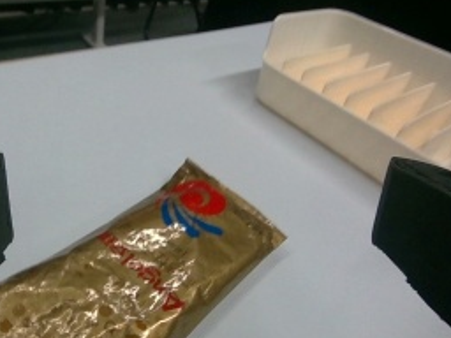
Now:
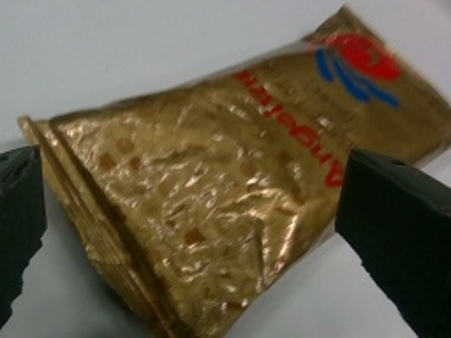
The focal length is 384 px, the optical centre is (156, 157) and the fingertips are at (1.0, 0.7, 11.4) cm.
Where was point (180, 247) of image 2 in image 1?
out of view
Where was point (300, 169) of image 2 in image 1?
[143, 302]
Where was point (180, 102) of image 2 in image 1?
[58, 268]
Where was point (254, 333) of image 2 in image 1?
out of view
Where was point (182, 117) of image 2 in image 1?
[59, 279]
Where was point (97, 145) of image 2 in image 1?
out of view
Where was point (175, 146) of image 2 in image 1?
[54, 303]
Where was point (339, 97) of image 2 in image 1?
[176, 238]
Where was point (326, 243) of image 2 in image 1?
out of view
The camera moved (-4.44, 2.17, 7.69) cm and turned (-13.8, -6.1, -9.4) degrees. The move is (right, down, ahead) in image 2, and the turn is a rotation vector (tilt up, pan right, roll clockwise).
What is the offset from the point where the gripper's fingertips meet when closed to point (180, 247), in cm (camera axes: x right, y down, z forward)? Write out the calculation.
Match in image 1: out of view, so can't triangulate
Depth ≈ 11.6 cm
Right of the camera = (x − centre x) × depth ÷ focal length = (180 − 156) × 11.6 ÷ 384 = 0.7 cm
Down from the camera = (y − centre y) × depth ÷ focal length = (247 − 157) × 11.6 ÷ 384 = 2.7 cm
From the fingertips = (right, down, depth) − fingertips = (0.7, 2.7, 11.6) − (1.0, 0.7, 11.4) = (-0.3, 2.0, 0.2) cm
Between the fingers? no
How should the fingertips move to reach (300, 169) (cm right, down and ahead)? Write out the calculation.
Match in image 1: (143, 302)
Lens distortion: small
Corrected for the turn = (143, 302) rotated by (13.8, 6.1, 9.4) degrees = (169, 203)
Disparity in x = 169 − 300 = -131 px
Pixels from centre = 169 − 156 = 13 px
Depth = (focal length × move right − pixels from centre × move ahead) ÷ disparity = (384 × (-4.44) − 13 × 7.69) ÷ (-131) = (-1704.96 − 99.97) ÷ (-131) = -1804.93 ÷ (-131) = 13.8 cm
Right of the camera = (x − centre x) × depth ÷ focal length = (300 − 156) × 13.8 ÷ 384 = 5.2 cm
Down from the camera = (y − centre y) × depth ÷ focal length = (169 − 157) × 13.8 ÷ 384 = 0.4 cm
From the fingertips = (right, down, depth) − fingertips = (5.2, 0.4, 13.8) − (1.0, 0.7, 11.4) = (4.2, -0.3, 2.4) cm
Between the fingers? no
